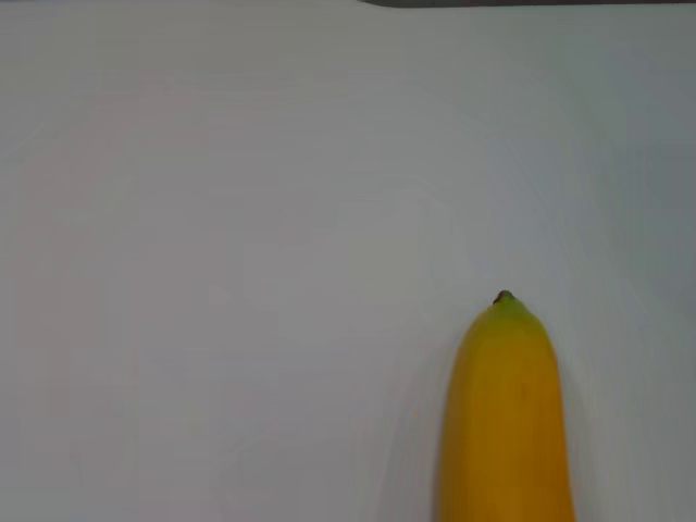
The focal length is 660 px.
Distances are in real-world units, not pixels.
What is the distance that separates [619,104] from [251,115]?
8.76 inches

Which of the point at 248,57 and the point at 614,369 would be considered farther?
the point at 248,57

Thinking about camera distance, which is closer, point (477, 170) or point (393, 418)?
point (393, 418)

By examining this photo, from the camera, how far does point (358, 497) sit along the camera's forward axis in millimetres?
259

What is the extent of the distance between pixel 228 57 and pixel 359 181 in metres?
0.135

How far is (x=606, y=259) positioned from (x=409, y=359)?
0.121 meters

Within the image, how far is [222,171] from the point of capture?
0.363 m

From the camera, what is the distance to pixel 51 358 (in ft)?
0.961

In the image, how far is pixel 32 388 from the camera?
0.284m

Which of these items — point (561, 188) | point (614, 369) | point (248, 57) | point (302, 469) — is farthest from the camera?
point (248, 57)

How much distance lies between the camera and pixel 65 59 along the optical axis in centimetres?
41.8

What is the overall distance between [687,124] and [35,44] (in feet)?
1.334

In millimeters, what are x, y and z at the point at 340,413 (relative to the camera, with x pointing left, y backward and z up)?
(0, -280, -63)

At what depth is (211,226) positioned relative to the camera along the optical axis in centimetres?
34.0

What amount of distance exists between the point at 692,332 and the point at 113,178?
11.85 inches

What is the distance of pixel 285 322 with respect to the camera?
30.7 cm

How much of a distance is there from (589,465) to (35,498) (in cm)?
22.0

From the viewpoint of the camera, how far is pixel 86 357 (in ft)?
0.962

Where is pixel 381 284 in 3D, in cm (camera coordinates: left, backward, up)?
(-2.0, -32.2, -1.0)

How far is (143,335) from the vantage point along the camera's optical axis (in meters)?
0.301

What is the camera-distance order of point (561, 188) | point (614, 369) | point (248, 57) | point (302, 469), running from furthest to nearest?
1. point (248, 57)
2. point (561, 188)
3. point (614, 369)
4. point (302, 469)

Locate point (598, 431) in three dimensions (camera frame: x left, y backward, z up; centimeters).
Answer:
(-10.9, -28.4, -7.1)

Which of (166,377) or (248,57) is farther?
(248,57)
